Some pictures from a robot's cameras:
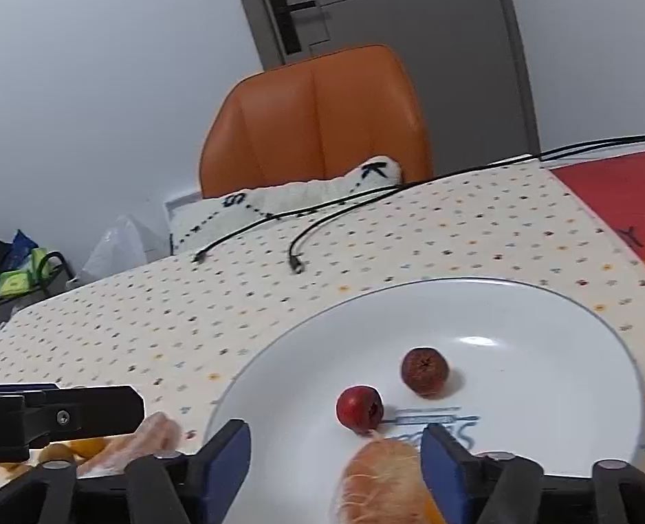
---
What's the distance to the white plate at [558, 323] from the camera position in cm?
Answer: 24.9 centimeters
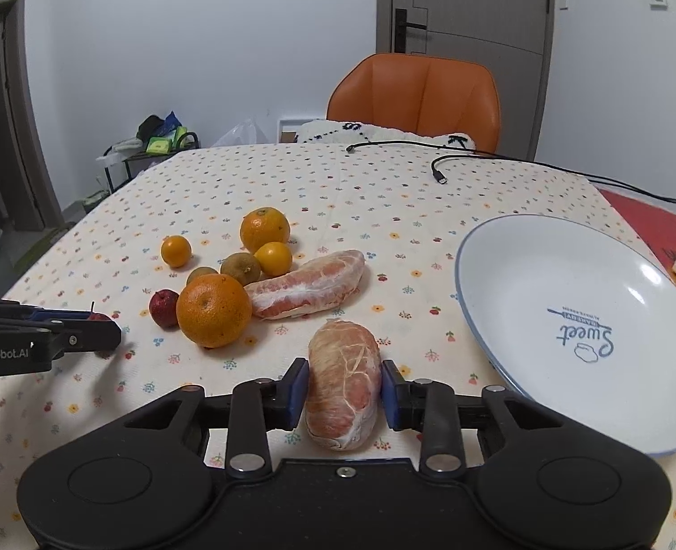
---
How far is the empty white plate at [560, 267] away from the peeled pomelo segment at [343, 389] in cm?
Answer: 20.7 centimeters
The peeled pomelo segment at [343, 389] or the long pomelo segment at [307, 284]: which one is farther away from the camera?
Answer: the long pomelo segment
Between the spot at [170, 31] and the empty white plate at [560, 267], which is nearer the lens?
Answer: the empty white plate at [560, 267]
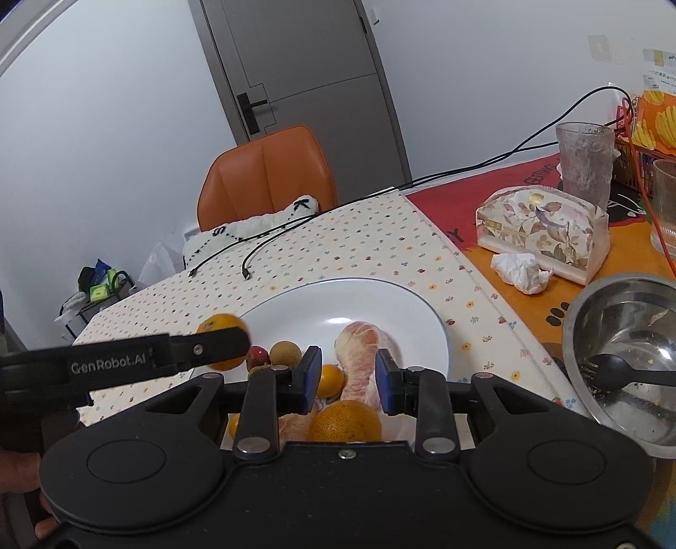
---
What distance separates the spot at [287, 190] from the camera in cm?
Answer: 90.7 centimeters
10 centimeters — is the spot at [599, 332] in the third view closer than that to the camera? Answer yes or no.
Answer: no
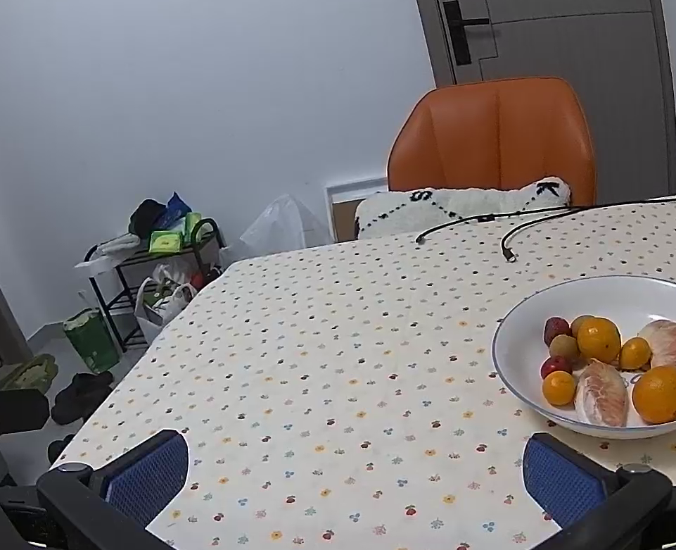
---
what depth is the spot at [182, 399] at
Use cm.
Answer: 51.0 centimeters
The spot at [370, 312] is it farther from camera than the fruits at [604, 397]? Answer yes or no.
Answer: yes
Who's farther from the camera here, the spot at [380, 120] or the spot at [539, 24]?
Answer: the spot at [380, 120]
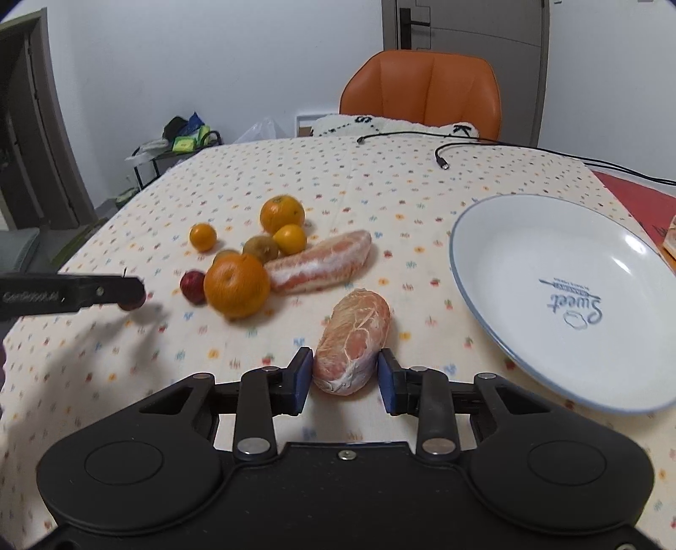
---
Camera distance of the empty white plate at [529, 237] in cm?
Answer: 23.0 centimeters
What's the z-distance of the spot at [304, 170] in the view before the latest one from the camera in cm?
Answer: 205.5 centimeters
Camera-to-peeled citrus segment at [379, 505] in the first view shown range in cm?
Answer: 19.2 centimeters
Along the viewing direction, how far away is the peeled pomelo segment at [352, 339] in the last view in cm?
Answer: 13.6 centimeters
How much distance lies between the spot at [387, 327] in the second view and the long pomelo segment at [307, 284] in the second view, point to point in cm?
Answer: 5.4 centimeters
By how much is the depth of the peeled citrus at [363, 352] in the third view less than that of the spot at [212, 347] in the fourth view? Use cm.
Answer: 36.9 centimeters
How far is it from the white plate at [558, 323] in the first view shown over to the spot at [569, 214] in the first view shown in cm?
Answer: 20.4 centimeters
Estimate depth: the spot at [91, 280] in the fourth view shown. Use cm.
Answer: 223.3 centimeters
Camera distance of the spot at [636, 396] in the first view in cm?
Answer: 17.9 centimeters
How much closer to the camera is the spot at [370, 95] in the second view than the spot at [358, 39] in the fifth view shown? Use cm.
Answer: 44.1 centimeters
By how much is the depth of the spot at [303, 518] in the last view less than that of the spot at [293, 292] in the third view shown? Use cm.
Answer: 26.3 centimeters
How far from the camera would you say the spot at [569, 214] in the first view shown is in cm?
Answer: 41.4 centimeters
